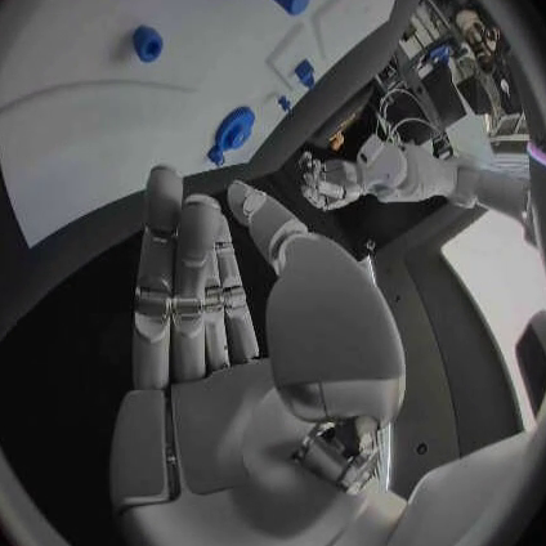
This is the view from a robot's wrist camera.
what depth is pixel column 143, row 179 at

~140 mm

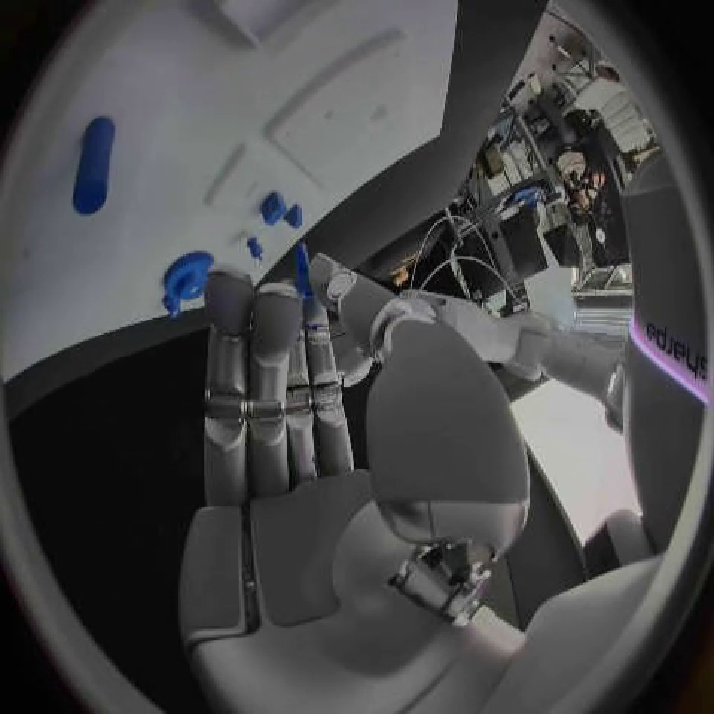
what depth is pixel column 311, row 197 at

~207 mm

